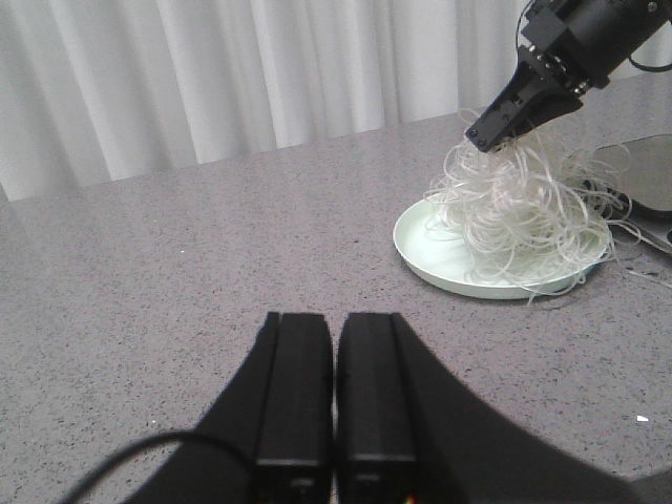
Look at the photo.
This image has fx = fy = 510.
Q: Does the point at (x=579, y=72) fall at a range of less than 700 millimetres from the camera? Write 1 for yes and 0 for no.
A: 1
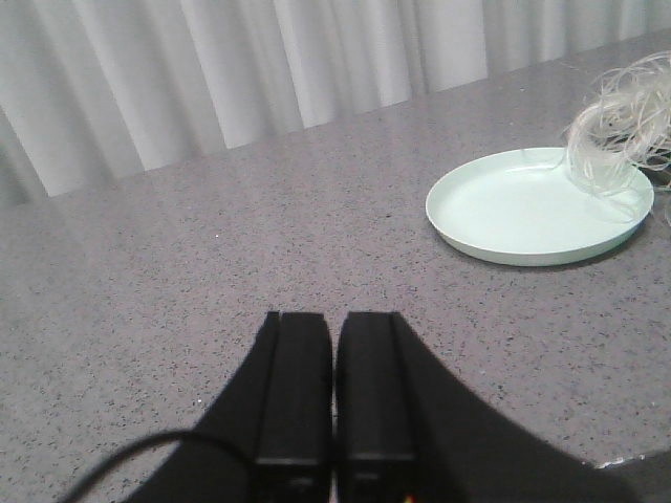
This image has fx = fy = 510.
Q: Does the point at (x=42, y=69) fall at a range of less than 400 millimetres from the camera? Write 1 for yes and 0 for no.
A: 0
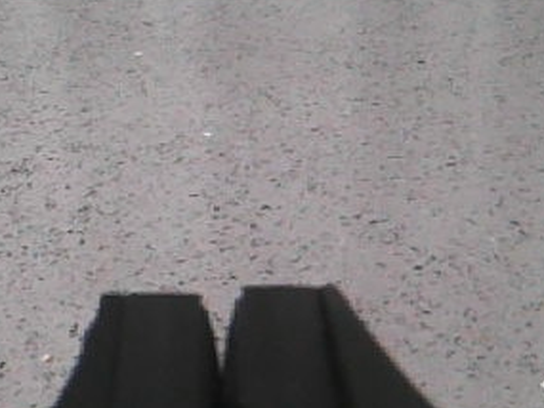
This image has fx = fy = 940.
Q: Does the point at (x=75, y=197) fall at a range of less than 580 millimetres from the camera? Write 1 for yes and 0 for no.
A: 1
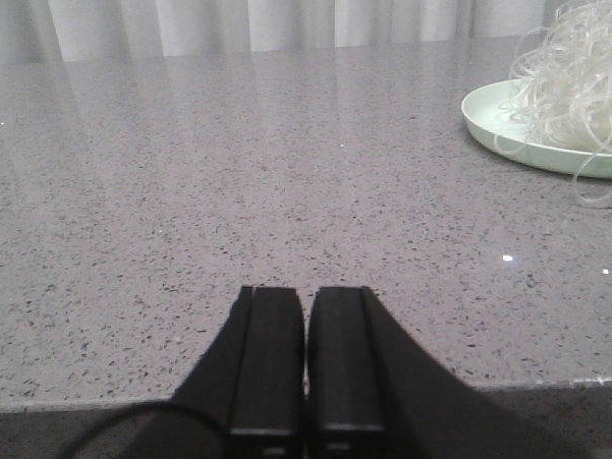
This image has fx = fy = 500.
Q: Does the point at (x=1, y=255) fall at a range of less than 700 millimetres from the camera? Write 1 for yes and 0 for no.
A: 1
